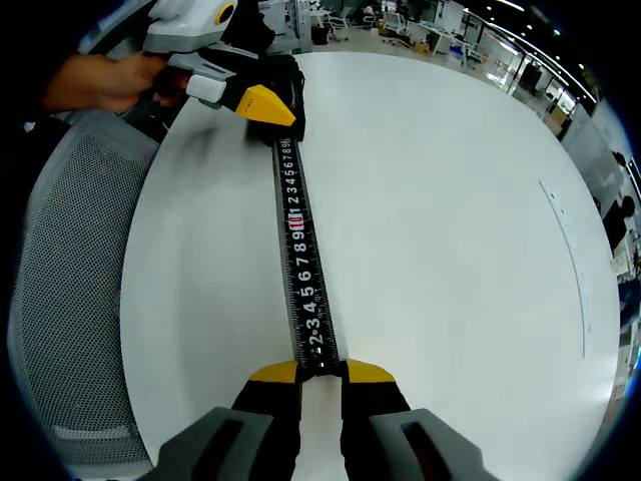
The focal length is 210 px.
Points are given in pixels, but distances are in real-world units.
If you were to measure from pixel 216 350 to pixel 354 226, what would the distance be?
0.434 feet

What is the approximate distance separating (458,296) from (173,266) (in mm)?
225

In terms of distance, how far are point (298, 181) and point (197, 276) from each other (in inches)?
4.14

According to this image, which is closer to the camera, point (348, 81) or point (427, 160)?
point (427, 160)

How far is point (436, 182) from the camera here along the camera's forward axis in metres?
0.163

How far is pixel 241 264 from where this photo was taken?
0.144m

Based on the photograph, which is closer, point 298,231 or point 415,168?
point 298,231

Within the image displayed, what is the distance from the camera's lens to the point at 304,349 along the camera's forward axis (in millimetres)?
103

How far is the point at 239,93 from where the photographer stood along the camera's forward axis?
0.423 feet

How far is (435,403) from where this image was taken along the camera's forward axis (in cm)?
10.6

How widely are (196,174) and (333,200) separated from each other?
0.142m

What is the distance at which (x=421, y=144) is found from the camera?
17.9 cm

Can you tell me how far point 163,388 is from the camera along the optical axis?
0.112 metres

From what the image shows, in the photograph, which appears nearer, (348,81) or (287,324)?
(287,324)

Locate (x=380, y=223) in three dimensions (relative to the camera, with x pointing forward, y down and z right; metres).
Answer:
(0.151, -0.023, 0.042)

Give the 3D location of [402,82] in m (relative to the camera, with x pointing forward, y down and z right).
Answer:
(0.229, -0.268, 0.123)

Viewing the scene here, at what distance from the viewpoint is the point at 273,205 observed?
0.159 metres

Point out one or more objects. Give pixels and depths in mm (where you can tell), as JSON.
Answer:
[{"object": "grey mesh chair", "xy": [71, 300]}, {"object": "blade", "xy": [299, 262], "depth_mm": 124}, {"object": "case", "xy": [293, 88], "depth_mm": 152}]
